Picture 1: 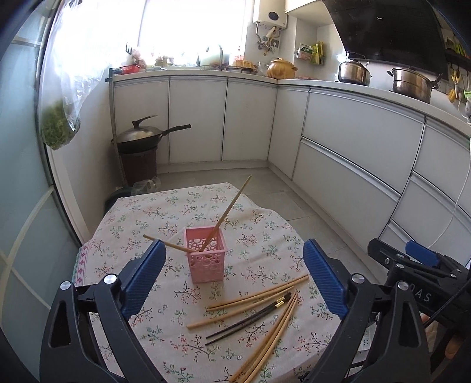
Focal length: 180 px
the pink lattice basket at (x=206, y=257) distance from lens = 31.0 centimeters
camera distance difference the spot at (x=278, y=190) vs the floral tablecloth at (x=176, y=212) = 74.6 centimeters
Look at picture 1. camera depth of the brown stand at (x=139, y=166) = 96.1 centimeters
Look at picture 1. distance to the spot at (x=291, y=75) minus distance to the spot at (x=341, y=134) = 35.3 centimeters
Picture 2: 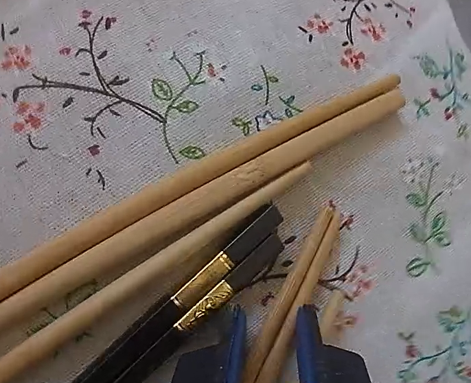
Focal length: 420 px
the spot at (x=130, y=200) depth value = 11.8 centimeters
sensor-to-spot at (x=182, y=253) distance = 11.9 centimeters
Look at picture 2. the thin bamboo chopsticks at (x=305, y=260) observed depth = 13.2 centimeters
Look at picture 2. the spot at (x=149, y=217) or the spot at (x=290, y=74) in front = the spot at (x=149, y=217)
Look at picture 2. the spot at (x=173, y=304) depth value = 11.5 centimeters
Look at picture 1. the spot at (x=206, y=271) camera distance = 33.1 centimeters
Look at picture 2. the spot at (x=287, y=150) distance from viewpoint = 13.2 centimeters
